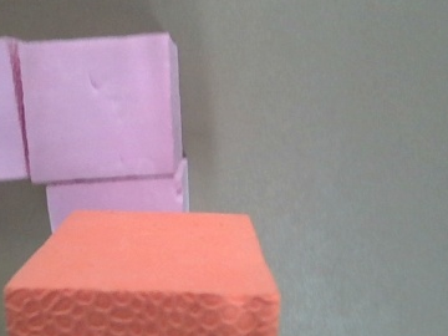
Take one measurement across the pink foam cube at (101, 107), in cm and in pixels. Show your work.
Actual size ≈ 5.7 cm
Endpoints: (97, 38), (107, 177)
Size in the image = √((107 − 97)² + (177 − 38)²) = 139 px
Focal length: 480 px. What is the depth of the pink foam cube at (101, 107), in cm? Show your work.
Distance = focal length × actual size / size in the image = 480 × 5.7 / 139 = 19.7 cm
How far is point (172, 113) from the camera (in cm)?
20.3
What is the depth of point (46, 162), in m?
0.205
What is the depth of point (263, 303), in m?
0.104
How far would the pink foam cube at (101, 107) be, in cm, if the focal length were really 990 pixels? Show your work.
Distance = focal length × actual size / size in the image = 990 × 5.7 / 139 = 40.6 cm
